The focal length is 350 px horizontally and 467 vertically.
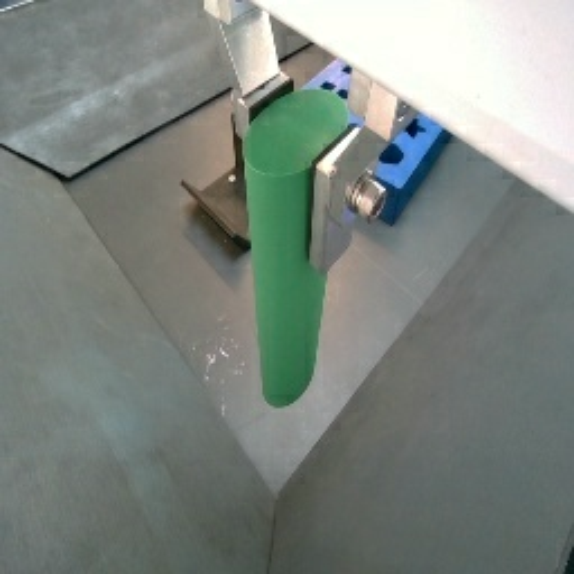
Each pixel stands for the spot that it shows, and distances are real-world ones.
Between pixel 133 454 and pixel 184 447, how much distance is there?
46 mm

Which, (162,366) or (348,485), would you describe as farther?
(162,366)

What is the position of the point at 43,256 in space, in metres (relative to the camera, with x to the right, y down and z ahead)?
(-0.256, -0.024, 0.375)

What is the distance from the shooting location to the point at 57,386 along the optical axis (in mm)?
265

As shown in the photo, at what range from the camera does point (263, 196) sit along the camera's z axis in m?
0.120

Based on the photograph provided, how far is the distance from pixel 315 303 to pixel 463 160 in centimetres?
52.1

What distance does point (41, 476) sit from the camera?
212mm

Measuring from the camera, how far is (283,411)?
0.366 meters

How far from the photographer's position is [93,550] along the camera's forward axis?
20.0 cm

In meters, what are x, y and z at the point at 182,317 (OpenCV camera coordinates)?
(-0.119, 0.028, 0.427)

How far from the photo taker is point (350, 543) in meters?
0.227

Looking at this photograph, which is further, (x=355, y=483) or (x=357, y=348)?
(x=357, y=348)

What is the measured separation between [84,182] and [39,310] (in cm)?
30.6

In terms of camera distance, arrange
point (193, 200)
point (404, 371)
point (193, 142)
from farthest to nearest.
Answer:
point (193, 142) > point (193, 200) > point (404, 371)

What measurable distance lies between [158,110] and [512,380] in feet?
2.025

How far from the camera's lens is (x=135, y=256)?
47.9cm

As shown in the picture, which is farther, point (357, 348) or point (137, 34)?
point (137, 34)

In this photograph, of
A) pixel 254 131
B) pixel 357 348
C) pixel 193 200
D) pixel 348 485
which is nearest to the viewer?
pixel 254 131

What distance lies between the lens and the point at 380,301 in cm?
43.5

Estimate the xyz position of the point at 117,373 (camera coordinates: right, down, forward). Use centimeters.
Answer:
(-14.6, 5.8, 31.2)

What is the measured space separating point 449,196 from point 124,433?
0.498m

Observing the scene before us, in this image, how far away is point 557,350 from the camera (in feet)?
0.798

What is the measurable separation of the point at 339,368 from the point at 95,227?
1.253 ft
